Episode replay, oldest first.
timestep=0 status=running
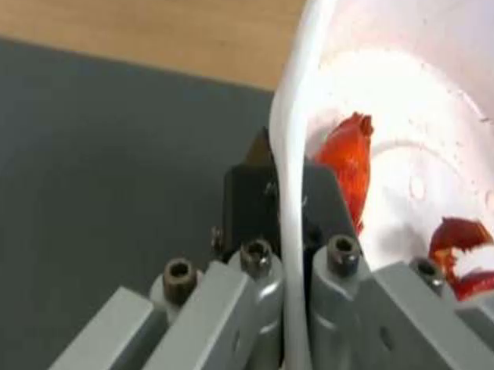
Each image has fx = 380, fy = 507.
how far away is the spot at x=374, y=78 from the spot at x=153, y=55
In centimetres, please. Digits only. 26.4
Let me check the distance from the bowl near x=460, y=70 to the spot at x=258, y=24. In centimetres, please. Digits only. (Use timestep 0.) 29.3
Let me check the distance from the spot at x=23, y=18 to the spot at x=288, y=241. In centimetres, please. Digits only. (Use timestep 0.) 38.0
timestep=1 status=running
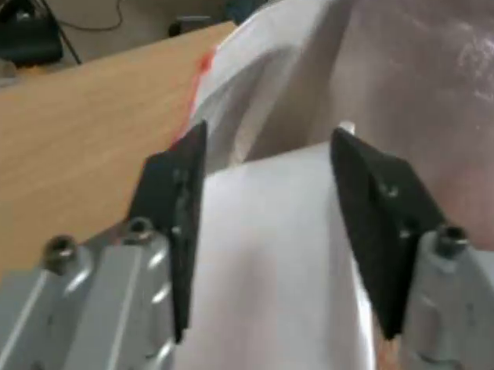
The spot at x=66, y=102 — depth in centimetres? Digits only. 53.7
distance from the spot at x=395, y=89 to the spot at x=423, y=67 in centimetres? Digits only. 2.4
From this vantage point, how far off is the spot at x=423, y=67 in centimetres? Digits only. 28.9
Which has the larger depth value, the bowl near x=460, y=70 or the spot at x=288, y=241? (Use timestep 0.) bowl near x=460, y=70
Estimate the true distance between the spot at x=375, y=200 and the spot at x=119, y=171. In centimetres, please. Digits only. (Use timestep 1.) 43.8
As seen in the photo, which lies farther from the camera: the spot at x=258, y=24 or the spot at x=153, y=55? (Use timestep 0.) spot at x=258, y=24
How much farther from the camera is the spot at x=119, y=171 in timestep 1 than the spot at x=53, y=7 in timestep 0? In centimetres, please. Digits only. 10.1
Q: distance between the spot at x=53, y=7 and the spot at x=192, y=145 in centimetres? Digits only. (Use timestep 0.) 18.7
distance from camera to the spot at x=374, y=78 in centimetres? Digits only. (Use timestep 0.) 21.7
